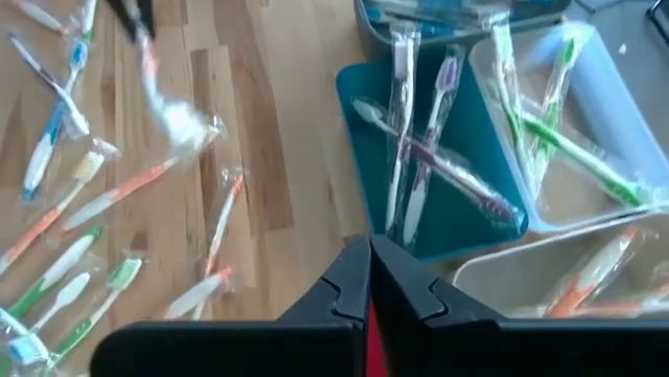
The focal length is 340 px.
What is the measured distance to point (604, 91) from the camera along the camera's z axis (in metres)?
0.318

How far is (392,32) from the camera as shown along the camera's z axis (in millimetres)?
296

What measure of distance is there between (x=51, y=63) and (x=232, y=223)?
0.293 m

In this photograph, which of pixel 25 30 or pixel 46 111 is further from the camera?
pixel 25 30

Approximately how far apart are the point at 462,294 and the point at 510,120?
0.280 m

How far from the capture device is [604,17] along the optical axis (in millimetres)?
1458

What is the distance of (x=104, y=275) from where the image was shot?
31.5cm

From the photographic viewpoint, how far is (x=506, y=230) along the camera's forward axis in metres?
0.264

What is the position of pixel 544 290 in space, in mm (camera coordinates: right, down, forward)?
(166, 84, 275)

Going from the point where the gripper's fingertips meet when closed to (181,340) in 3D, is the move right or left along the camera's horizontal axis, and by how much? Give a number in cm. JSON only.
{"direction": "left", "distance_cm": 2.7}

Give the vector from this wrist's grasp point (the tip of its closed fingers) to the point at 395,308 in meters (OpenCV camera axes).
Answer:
(0.001, 0.008, -0.035)

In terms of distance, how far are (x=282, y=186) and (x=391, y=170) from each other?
0.112m

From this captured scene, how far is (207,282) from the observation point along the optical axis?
0.312 meters

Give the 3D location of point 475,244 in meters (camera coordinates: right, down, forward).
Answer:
(0.115, 0.048, 0.289)

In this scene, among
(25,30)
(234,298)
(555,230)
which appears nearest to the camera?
(555,230)

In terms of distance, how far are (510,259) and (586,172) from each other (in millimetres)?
120

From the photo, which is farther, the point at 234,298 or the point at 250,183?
the point at 250,183

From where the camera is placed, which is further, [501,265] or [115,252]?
[115,252]

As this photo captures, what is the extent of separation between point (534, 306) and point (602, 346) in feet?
0.929

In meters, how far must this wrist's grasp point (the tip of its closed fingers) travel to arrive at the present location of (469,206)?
0.215

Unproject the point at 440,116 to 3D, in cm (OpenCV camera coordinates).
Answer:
(9.1, -6.6, 31.0)

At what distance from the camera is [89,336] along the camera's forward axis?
299mm

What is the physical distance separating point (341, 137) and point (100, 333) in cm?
29.1

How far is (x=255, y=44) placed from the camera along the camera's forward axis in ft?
1.296

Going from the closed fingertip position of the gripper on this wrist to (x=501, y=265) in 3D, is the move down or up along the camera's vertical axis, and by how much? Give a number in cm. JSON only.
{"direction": "down", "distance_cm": 4.1}

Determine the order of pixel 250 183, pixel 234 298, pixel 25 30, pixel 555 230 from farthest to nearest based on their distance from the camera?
pixel 25 30 → pixel 250 183 → pixel 234 298 → pixel 555 230

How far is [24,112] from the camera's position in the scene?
1.202ft
